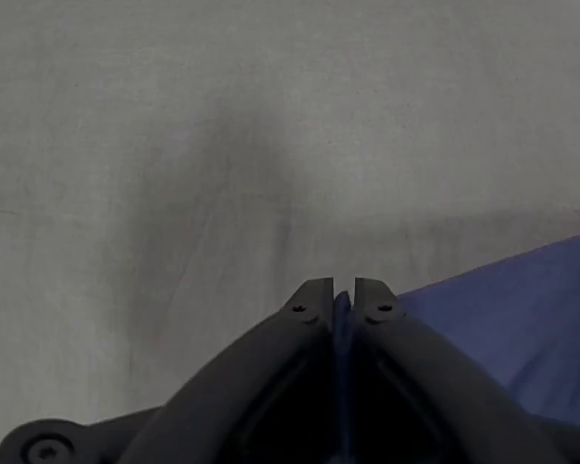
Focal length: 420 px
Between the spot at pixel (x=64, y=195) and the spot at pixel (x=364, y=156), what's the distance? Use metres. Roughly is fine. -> 0.19
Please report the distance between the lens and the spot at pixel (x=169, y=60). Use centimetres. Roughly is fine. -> 28
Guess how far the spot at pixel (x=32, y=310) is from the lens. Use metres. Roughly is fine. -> 0.21
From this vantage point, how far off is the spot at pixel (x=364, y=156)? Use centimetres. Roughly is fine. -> 25
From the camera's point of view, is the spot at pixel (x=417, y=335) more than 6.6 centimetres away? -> yes
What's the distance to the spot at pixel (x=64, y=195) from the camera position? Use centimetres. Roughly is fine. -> 24
